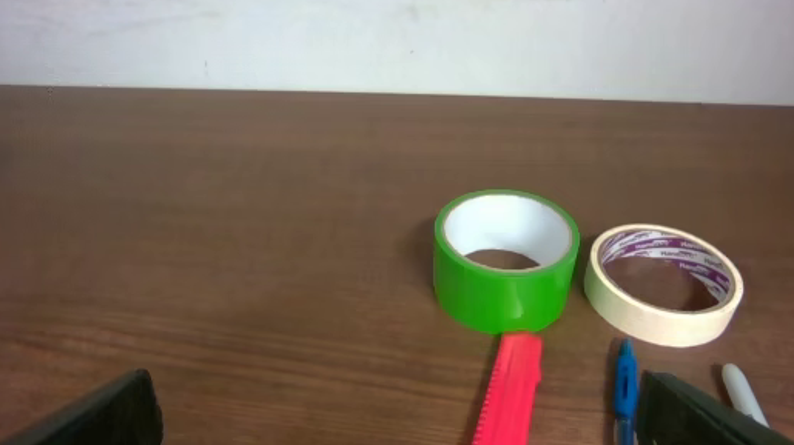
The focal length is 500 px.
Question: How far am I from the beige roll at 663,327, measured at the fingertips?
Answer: 25.2 cm

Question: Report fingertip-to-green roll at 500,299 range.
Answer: 20.6 cm

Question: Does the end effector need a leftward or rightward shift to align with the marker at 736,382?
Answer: right

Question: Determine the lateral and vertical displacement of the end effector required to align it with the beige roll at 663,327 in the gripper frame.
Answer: 15.3 cm to the right, then 11.1 cm down

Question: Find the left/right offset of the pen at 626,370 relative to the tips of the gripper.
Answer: 12.5 cm to the right

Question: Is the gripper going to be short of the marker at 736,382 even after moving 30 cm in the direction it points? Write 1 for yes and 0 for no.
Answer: 0

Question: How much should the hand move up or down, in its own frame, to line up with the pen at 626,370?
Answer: 12.4 cm down

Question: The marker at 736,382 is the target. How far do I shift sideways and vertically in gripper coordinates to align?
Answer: 18.0 cm to the right, then 12.4 cm down

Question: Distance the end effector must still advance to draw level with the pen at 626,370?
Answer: 14.4 cm

